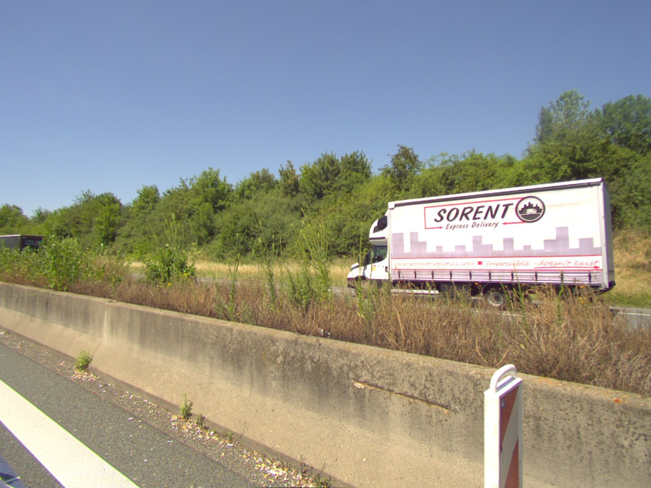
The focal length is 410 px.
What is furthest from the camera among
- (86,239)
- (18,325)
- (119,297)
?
(86,239)

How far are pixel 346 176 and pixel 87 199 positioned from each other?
54.9 m

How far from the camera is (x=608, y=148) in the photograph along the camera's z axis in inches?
944

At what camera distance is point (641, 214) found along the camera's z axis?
11.0 metres

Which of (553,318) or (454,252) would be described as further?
(454,252)

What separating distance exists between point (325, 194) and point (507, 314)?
24.8 metres

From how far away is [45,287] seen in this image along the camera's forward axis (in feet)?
20.2

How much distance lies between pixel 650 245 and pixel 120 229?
61.4 metres

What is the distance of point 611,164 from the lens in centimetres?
2363

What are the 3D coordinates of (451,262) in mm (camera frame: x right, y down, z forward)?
(4225, 620, 14004)

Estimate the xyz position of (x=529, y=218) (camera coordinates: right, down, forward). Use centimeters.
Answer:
(610, -74, 1263)

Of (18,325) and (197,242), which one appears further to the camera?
(197,242)

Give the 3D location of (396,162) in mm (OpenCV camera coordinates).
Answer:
(5240, -5856, 30528)

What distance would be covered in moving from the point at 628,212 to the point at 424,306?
20.5 ft

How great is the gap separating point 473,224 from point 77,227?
222 feet

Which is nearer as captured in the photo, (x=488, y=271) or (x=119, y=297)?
(x=119, y=297)

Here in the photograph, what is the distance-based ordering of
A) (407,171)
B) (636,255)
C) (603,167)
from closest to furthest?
1. (636,255)
2. (603,167)
3. (407,171)

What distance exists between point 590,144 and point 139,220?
4933cm

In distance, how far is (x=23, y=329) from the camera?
21.5ft

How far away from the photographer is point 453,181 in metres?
28.1

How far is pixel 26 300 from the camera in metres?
6.82

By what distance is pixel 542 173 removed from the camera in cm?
2607

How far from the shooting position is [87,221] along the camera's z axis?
204 ft
